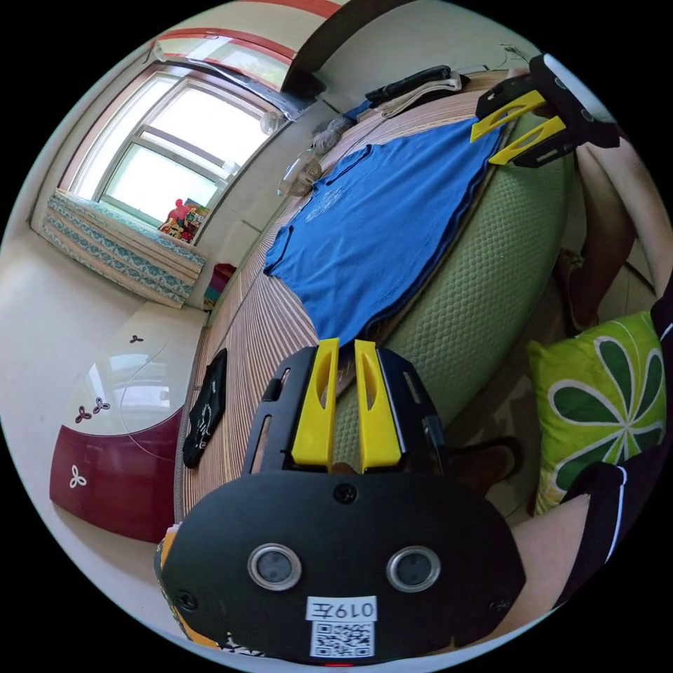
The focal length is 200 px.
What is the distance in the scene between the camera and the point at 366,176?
1.819ft

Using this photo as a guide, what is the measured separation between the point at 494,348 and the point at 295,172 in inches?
66.91

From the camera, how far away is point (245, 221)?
2221 mm

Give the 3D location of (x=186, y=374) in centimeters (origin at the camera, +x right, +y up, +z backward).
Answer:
(-142.1, -29.0, -148.8)

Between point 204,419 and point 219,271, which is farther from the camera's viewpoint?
point 219,271

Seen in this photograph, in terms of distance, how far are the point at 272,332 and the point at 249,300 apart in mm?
550

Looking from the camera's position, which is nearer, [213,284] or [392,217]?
[392,217]

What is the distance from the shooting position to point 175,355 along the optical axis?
157.2 centimetres

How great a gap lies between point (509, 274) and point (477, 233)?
0.279 feet

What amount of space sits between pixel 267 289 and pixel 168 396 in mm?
1320

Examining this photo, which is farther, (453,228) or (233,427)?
(233,427)

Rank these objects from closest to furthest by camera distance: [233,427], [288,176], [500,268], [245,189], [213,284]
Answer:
1. [500,268]
2. [233,427]
3. [288,176]
4. [245,189]
5. [213,284]

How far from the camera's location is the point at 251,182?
6.493ft

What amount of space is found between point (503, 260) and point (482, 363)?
0.573 feet

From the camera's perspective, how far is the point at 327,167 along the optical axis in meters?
1.19

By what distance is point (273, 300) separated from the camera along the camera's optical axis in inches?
27.57

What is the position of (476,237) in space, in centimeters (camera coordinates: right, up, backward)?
(22.4, 17.2, -24.7)

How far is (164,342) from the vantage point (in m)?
1.60

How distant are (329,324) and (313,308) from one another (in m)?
0.09

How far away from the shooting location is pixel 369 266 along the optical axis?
373 millimetres

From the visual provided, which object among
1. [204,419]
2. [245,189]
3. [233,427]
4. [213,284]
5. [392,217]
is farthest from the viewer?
[213,284]

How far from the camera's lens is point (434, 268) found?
0.921ft

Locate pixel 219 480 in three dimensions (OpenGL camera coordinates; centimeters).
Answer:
(-45.7, -52.5, -55.4)
